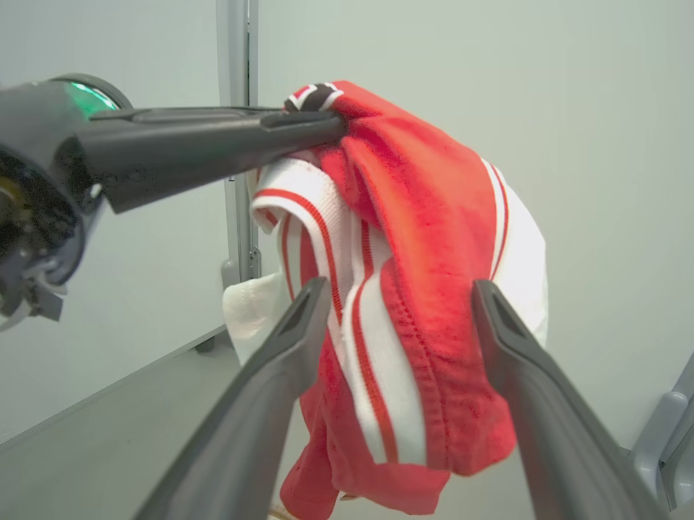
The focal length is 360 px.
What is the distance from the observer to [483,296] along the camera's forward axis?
100mm

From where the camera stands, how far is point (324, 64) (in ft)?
2.38

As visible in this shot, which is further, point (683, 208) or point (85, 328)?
point (85, 328)

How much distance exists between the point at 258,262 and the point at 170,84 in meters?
0.48

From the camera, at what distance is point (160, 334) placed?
2.534 ft

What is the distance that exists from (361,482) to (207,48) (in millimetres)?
756

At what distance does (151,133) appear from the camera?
11.6 cm

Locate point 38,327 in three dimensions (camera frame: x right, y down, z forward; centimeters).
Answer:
(-47.1, 10.4, 58.1)

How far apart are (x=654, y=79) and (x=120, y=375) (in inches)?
40.96

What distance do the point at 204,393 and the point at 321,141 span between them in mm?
822

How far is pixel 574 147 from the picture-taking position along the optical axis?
0.54 meters

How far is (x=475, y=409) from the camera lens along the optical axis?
113 mm

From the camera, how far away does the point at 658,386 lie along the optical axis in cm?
56.1

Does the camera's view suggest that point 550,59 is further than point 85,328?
No

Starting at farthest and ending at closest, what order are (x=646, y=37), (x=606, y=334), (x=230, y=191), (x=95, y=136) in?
(x=230, y=191), (x=606, y=334), (x=646, y=37), (x=95, y=136)

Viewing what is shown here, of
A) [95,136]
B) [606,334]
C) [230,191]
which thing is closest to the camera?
[95,136]

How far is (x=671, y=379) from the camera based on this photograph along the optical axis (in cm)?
54.6

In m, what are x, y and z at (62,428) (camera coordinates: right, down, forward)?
(-0.548, 0.326, 0.724)

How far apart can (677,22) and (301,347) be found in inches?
26.65

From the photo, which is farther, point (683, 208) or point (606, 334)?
point (606, 334)

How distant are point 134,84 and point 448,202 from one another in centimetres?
65.5

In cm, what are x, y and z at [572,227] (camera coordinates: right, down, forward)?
(38.8, -5.5, 57.0)

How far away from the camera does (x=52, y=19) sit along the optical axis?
48.7 cm
